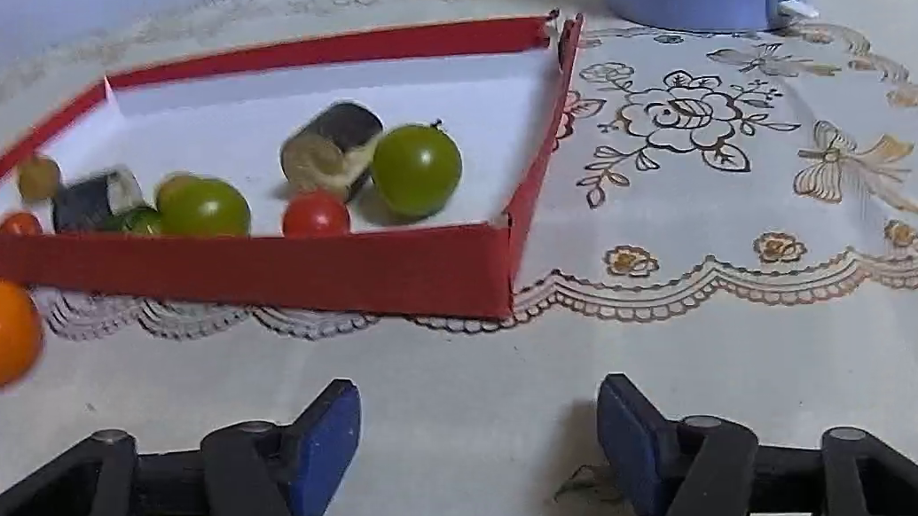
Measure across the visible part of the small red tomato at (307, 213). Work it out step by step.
True size ≈ 2.4 cm
Edge pixels: (283, 213), (349, 213)
Size in pixels = 349 − 283 = 66 px
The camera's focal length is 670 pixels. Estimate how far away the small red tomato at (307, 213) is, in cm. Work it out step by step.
Depth = focal length × true size / size in pixels = 670 × 2.4 / 66 = 24.4 cm
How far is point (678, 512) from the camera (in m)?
0.071
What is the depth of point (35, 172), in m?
0.307
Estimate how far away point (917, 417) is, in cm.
14.0
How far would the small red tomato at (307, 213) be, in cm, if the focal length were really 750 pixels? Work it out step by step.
Depth = focal length × true size / size in pixels = 750 × 2.4 / 66 = 27.3 cm
